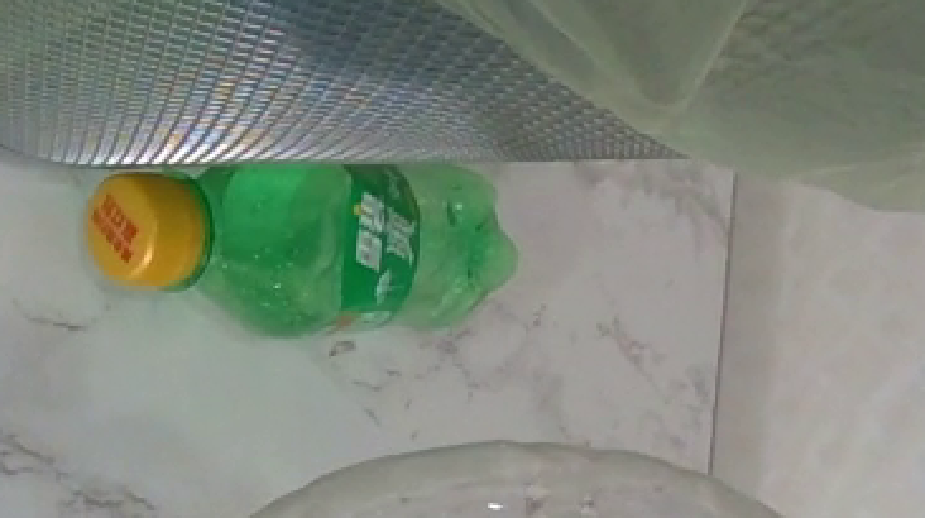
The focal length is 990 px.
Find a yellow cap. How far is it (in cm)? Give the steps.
Pixel: (145, 218)
Edges: (88, 222), (206, 237)
Size in the image = √((206 − 88)² + (237 − 222)²) = 119 px
Actual size ≈ 3.1 cm
Distance = focal length × actual size ÷ size in the image = 990 × 3.1 ÷ 119 = 25.8 cm
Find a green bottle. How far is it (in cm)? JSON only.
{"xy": [296, 246], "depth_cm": 28.8}
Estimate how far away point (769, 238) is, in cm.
79.8
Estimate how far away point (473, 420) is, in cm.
46.1
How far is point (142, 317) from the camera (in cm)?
30.2
